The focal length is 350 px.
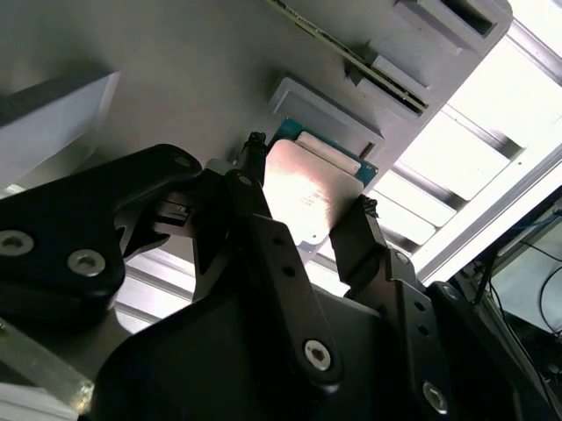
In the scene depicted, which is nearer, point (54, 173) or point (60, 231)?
point (60, 231)

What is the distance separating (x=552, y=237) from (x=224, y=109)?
1.266m

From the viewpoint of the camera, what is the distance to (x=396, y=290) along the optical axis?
0.095 metres

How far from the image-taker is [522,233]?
0.944 meters

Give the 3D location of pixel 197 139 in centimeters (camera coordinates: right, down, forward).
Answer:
(-4.3, -3.6, 18.2)

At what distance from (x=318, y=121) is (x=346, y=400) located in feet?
0.418

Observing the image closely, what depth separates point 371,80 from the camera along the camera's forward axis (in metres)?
0.143

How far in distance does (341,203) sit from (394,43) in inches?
2.99

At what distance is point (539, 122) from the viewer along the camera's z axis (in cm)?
17.9

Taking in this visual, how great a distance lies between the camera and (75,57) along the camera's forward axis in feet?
0.529

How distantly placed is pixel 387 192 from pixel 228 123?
9.9 centimetres

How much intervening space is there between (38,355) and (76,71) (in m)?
0.139

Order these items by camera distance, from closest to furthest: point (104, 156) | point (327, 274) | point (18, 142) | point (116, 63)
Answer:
point (18, 142) < point (116, 63) < point (104, 156) < point (327, 274)

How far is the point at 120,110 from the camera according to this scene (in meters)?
0.174

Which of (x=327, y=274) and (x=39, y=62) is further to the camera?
(x=327, y=274)

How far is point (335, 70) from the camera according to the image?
0.528 ft

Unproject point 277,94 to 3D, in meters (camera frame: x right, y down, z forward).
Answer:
(-0.001, -0.052, 0.157)

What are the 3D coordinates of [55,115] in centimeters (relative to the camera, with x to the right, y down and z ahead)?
(-8.4, -3.5, 13.0)

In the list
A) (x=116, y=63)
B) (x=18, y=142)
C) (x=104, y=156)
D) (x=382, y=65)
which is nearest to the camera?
(x=18, y=142)

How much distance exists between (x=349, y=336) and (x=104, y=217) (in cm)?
6.0

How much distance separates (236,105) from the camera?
0.562ft

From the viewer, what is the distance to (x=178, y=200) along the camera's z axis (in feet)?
0.336

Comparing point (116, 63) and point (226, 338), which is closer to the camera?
point (226, 338)
